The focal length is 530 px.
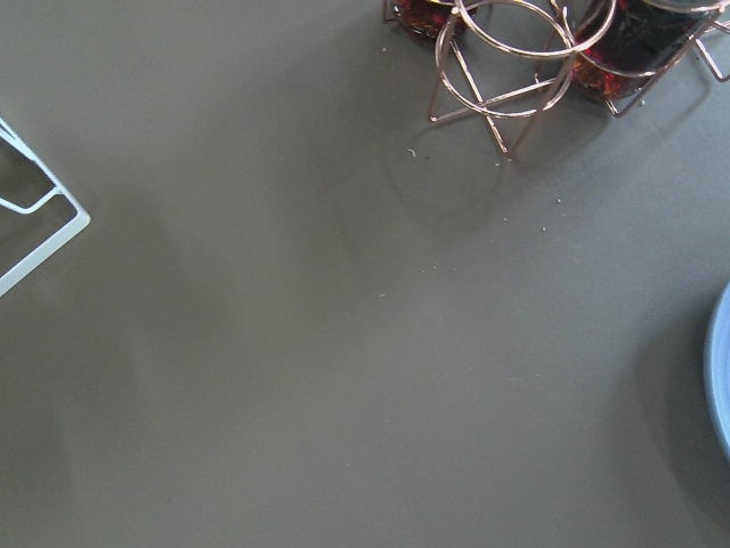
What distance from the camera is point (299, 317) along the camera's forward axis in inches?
13.63

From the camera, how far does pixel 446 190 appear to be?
1.216 feet

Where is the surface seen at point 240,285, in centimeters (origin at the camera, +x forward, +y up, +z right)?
(35.0, -0.6, -8.3)

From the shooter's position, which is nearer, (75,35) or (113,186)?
(113,186)

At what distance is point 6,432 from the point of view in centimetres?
32.4

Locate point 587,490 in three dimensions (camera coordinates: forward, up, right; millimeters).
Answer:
(326, -131, 137)

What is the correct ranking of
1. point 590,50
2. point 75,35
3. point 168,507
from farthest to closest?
point 75,35, point 590,50, point 168,507

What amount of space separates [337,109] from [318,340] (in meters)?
0.17

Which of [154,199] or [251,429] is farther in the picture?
[154,199]

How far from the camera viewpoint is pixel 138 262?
1.155ft

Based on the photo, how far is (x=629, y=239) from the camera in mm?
366

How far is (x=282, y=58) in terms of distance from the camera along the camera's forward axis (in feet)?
1.28

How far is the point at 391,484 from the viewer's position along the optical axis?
32.3cm

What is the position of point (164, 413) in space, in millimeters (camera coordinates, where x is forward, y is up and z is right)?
(330, -85, -125)

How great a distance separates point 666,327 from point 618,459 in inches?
3.68

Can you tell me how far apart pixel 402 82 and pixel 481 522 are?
0.990ft

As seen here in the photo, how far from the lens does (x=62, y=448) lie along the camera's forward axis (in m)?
0.32

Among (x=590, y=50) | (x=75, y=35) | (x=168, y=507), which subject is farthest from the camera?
(x=75, y=35)

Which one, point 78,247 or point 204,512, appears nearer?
point 204,512

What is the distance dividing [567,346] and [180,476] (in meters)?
0.26

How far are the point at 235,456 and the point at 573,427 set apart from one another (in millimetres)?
211

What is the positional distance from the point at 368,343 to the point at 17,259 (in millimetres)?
239

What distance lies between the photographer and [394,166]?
1.226 feet
